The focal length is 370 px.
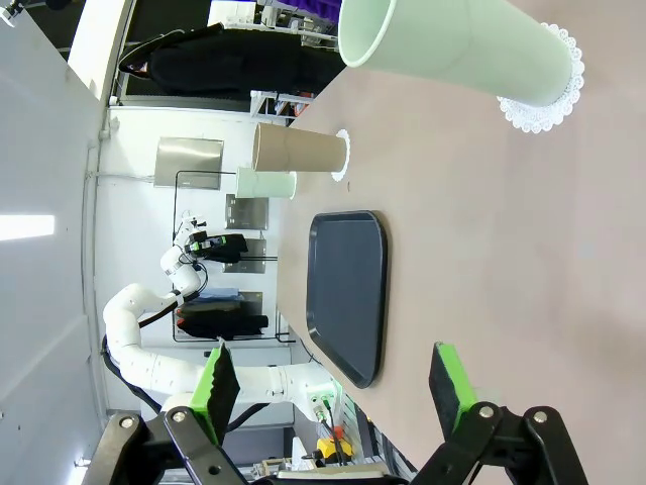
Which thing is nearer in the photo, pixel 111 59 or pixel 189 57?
pixel 189 57

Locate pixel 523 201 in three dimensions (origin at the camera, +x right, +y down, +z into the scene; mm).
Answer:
(157, -41, 266)

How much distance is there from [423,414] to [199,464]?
370mm

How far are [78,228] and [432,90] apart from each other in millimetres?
4114

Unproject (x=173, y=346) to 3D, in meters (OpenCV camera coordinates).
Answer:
(-1.851, 1.118, 4.007)

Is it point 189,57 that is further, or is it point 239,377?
point 189,57

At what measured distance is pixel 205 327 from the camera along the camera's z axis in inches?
156.81

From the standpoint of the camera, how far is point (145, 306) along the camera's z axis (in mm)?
1079

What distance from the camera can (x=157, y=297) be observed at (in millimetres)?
1137

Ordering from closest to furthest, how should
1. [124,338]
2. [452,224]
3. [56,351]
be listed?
[452,224] < [124,338] < [56,351]

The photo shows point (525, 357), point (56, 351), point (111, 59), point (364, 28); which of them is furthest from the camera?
point (111, 59)

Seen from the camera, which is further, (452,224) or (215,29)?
(215,29)

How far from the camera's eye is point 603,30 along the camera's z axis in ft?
0.554

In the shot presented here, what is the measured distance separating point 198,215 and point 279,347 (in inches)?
73.78

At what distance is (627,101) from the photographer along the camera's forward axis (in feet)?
0.541

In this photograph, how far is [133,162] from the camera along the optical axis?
12.889ft

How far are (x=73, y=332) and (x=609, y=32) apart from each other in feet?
13.764

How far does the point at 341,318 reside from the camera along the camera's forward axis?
624 mm

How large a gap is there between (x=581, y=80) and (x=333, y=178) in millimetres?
523

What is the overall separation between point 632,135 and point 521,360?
0.191m

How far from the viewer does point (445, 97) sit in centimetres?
35.9

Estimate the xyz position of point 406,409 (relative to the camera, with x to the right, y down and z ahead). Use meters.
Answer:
(0.097, 0.197, 0.424)

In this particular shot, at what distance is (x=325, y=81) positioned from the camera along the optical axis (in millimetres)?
2344
